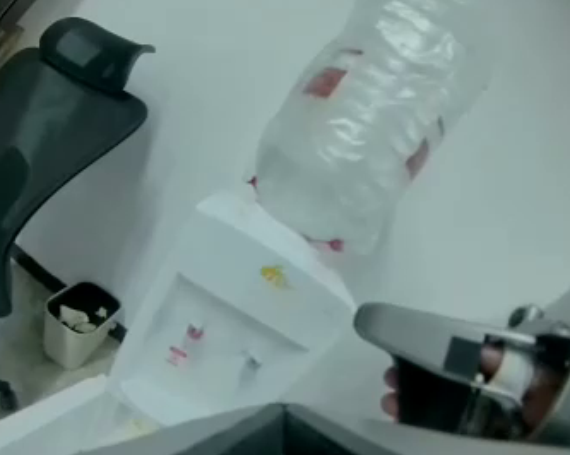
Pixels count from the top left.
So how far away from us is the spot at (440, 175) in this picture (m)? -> Maybe 0.779 metres.
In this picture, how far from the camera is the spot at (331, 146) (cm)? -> About 38.4 centimetres from the camera.
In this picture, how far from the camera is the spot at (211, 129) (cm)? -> The depth is 74.2 centimetres.
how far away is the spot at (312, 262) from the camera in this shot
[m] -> Depth: 0.383 metres.
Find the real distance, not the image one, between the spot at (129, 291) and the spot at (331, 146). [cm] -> Looks like 84.8 centimetres.
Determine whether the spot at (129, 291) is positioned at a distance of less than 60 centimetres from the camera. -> no
